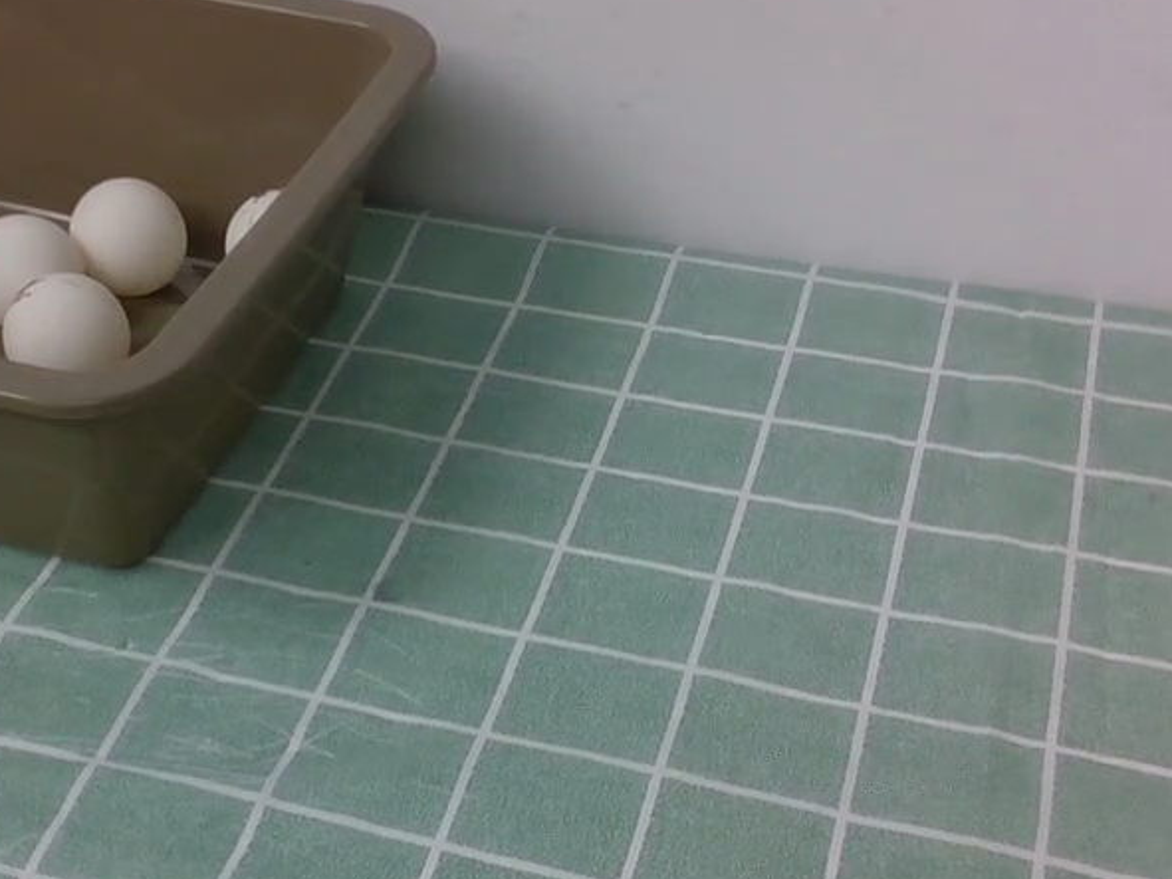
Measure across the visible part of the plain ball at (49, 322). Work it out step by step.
True size ≈ 3.9 cm
Edge pixels: (2, 322), (127, 322)
Apparent size = 127 - 2 = 125 px
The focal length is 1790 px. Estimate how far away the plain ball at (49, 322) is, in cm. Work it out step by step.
Depth = focal length × true size / apparent size = 1790 × 3.9 / 125 = 55.8 cm
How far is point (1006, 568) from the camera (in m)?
0.53
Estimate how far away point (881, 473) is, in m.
0.56
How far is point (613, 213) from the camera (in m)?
0.66
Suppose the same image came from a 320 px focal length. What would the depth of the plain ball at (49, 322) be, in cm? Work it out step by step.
Depth = focal length × true size / apparent size = 320 × 3.9 / 125 = 10.0 cm
